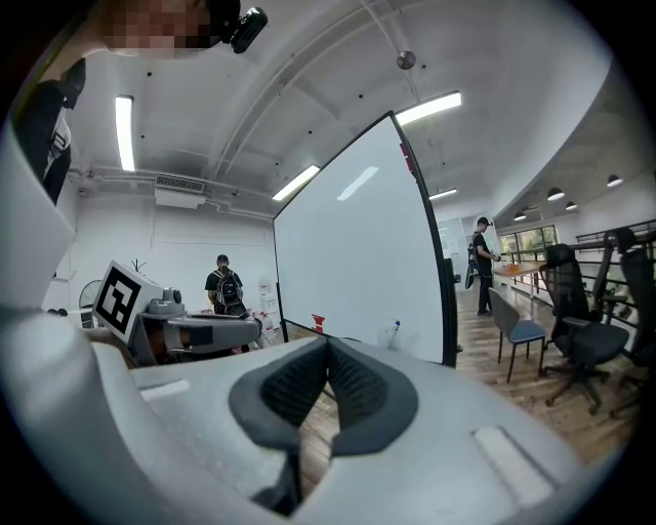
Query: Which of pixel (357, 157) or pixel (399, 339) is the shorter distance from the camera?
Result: Pixel (399, 339).
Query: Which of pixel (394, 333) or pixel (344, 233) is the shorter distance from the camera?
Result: Pixel (394, 333).
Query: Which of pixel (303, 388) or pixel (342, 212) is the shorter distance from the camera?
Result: Pixel (303, 388).
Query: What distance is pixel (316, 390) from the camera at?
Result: 8.8 cm.
